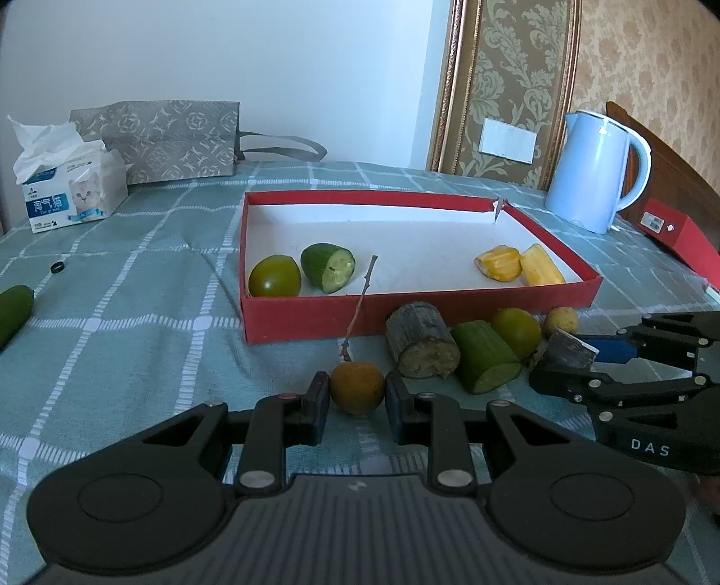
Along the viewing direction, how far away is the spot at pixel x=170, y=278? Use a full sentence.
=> Looking through the camera, the spot at pixel x=170, y=278 is about 235 millimeters away.
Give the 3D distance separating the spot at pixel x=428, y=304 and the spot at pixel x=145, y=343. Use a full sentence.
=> As the crow flies, the spot at pixel x=428, y=304 to the spot at pixel x=145, y=343 is 174 millimeters.
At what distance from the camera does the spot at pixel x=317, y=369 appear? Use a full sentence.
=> From the lens, the spot at pixel x=317, y=369 is about 183 millimeters away.
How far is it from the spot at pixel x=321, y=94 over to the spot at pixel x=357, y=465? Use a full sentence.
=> The spot at pixel x=357, y=465 lies at a distance from the spot at pixel x=321, y=94 of about 770 millimeters.
